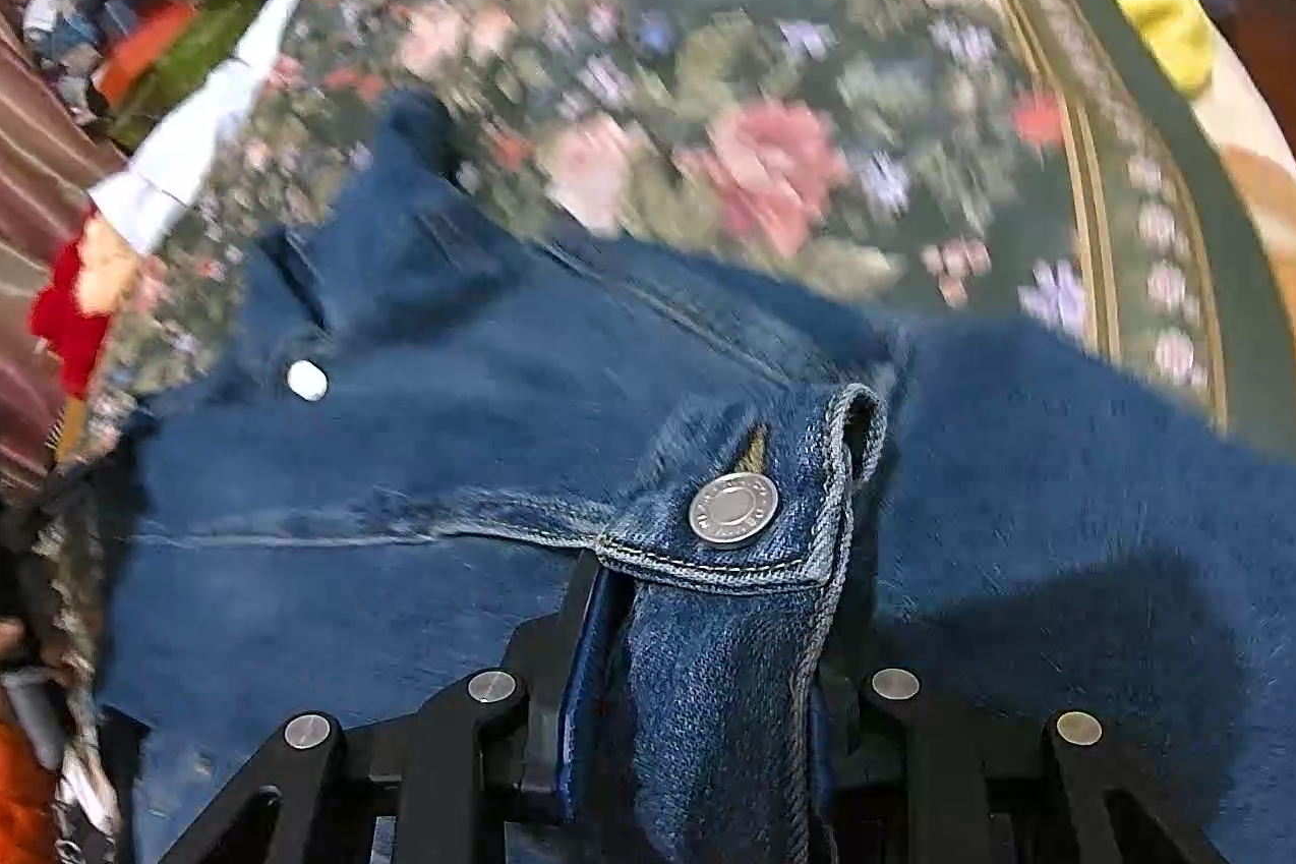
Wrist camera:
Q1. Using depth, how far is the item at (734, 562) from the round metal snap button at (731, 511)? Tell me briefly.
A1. Close to 0.4 inches.

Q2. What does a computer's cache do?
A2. A cache keeps frequently used data close at hand so the computer can get to it faster.

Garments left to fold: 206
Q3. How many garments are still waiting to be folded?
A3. There are 206 garments left to fold.

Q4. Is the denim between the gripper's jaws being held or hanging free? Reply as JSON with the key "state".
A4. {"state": "held"}

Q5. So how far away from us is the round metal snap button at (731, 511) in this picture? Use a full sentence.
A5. The camera is 4.3 inches from the round metal snap button at (731, 511).

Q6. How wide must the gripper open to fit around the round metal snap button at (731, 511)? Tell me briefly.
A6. About 0.6 inches across.

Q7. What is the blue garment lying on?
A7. The blue garment is lying on a dark green fabric with a floral pattern.

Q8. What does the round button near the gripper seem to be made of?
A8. Silver-coloured metal

